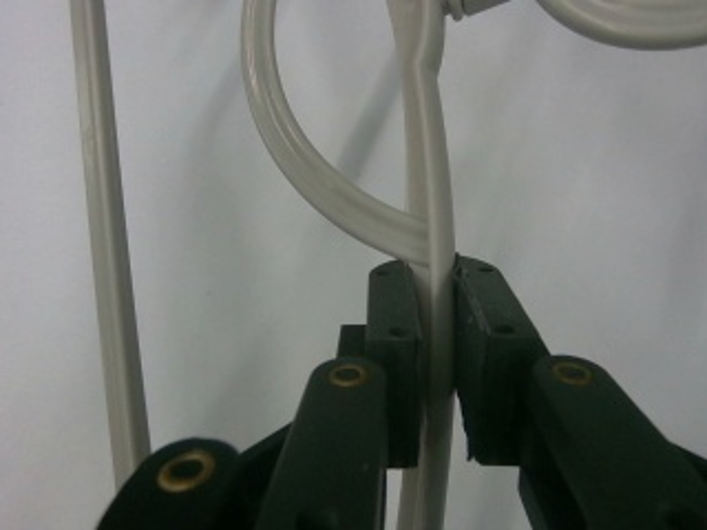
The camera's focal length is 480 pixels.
Query: Is point column 504, row 343 further away from the camera than point column 244, row 104? Return a boolean.
Result: False
Query: For this image, determine the depth of point column 661, row 109. (Unit: mm)
Result: 179 millimetres.
Query: I want to know how far point column 540, row 398 is from the camera. (Unit: mm)
Result: 63 millimetres.
Query: 100 millimetres: is point column 20, row 157 farther than that from the camera? Return a boolean.
Result: True
Query: What distance separates point column 487, row 25 from the camera? (Unit: mm)
Result: 202 millimetres.
Query: Calculate the distance from point column 76, row 403 to point column 504, row 343. (Unit: mm)
Result: 165 millimetres.
Query: depth of point column 76, row 403
(Unit: mm)
Result: 177 millimetres.
